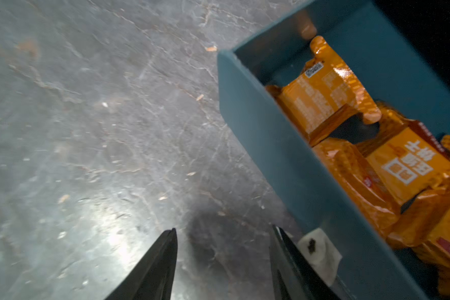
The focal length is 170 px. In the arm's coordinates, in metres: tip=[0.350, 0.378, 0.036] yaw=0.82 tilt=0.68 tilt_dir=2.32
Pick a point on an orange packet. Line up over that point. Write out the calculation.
Orange packet: pixel (326, 95)
Where the gripper would land: (219, 234)
Gap right in the picture: about 0.066 m
Gap up in the picture: about 0.083 m
Picture right, in the arm's axes = (cos(yaw), sin(yaw)) = (cos(0.82), sin(0.82)) = (0.682, 0.731)
Picture up, in the arm's axes = (-sin(yaw), cos(yaw)) = (-0.731, 0.682)
Move = gap right * picture right + gap up * picture up = 0.066 * (0.682, 0.731) + 0.083 * (-0.731, 0.682) = (-0.016, 0.105) m
New position = tip + move = (0.350, 0.378) + (-0.016, 0.105) = (0.334, 0.483) m
Length of the move = sqrt((-0.016)^2 + 0.105^2) = 0.106 m
Already lined up (within 0.02 m)? 0.106 >= 0.02, so no
